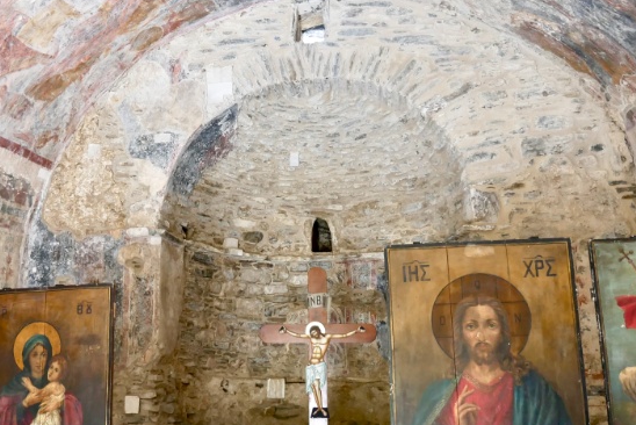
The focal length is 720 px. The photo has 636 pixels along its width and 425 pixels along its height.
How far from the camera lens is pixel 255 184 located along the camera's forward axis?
7.46 metres

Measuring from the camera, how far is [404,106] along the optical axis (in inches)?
263

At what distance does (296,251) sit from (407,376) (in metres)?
3.75

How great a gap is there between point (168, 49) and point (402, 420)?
14.1 ft

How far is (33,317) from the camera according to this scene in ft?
14.2

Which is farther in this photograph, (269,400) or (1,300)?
(269,400)

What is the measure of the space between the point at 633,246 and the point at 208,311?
4.30 m

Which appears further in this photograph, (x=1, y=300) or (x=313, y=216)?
(x=313, y=216)

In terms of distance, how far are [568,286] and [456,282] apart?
1.86ft

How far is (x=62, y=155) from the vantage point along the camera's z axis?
6621 millimetres

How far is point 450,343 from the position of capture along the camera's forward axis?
154 inches

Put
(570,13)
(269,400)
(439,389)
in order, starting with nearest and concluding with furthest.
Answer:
(439,389)
(570,13)
(269,400)

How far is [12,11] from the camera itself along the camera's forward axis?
203 inches

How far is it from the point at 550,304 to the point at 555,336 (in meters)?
0.16

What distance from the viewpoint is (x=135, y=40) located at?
639cm

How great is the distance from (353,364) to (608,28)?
3.76m

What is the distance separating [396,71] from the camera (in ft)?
21.2

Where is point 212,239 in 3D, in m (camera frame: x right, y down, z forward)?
(-1.06, 0.28, 7.23)

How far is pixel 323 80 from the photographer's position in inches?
259

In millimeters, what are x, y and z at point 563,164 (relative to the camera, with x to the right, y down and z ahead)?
(2035, -398, 6238)

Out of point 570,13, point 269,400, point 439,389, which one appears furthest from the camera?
point 269,400

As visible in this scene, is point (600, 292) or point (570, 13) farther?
point (570, 13)

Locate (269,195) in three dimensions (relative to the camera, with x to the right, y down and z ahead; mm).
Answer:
(-508, -174, 7543)
